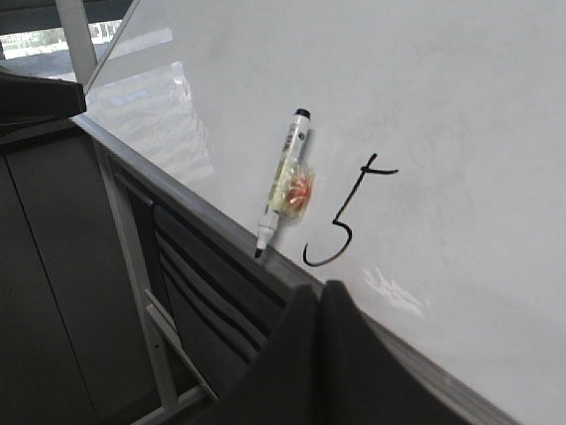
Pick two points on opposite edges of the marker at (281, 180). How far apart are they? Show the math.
Physical size ≈ 12.7 cm
Edges: (256, 257), (305, 110)
Size in pixels = √((305 - 256)² + (257 - 110)²) = 155 px
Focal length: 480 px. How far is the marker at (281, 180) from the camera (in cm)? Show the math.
Depth = focal length · physical size / size in pixels = 480 · 12.7 / 155 = 39.3 cm
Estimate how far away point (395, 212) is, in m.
0.340
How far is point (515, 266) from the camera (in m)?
0.275
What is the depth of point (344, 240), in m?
0.359
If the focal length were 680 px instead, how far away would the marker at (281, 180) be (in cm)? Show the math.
Depth = focal length · physical size / size in pixels = 680 · 12.7 / 155 = 55.7 cm
